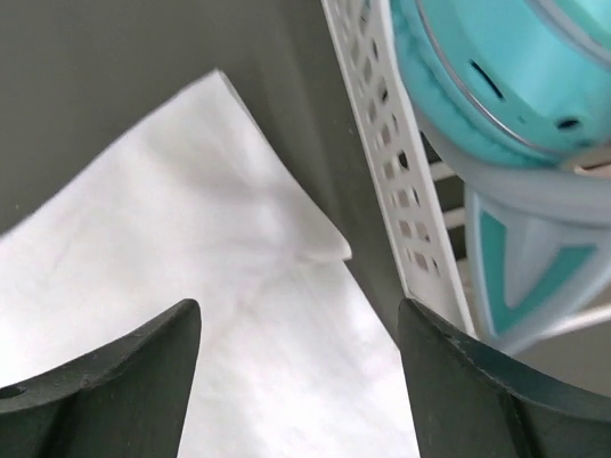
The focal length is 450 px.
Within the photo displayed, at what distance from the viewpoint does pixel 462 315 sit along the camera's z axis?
13.5 cm

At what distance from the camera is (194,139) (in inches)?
8.24

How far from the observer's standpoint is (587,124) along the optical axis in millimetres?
106

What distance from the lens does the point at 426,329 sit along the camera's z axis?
4.52 inches

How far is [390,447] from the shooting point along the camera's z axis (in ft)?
0.704

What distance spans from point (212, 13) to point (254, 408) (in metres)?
0.189

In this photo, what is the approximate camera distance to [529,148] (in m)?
0.113

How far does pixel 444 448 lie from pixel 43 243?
0.645 feet

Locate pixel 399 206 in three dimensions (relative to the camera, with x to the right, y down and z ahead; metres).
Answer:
(0.037, -0.009, 0.175)

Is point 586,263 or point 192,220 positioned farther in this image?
point 192,220

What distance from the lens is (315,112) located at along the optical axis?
21.1cm

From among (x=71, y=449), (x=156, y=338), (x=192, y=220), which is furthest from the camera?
(x=192, y=220)

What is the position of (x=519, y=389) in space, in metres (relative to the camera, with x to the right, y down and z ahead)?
(0.037, 0.028, 0.076)

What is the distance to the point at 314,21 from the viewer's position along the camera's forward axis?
0.209 meters

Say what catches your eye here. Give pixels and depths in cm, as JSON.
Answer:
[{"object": "white perforated rack", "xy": [379, 164], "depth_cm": 19.1}]

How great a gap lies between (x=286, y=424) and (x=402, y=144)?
14.9 centimetres

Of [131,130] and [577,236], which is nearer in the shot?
[577,236]

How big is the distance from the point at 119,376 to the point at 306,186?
5.61 inches
